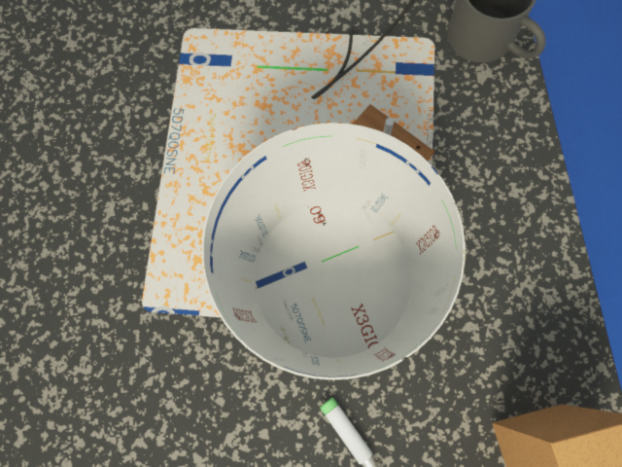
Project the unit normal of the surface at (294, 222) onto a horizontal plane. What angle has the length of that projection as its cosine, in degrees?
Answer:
90°
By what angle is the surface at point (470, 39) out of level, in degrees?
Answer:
90°
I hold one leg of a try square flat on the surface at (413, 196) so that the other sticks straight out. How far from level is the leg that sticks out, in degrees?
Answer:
6°
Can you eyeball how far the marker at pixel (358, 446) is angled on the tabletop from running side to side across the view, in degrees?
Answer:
54°
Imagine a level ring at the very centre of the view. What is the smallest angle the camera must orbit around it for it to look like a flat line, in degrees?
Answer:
75°
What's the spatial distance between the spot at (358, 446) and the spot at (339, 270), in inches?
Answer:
7 in
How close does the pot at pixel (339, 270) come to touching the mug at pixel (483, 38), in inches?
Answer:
8 in
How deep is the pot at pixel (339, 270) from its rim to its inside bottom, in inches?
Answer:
6 in
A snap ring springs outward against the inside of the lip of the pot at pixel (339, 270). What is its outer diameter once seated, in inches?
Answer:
8 in
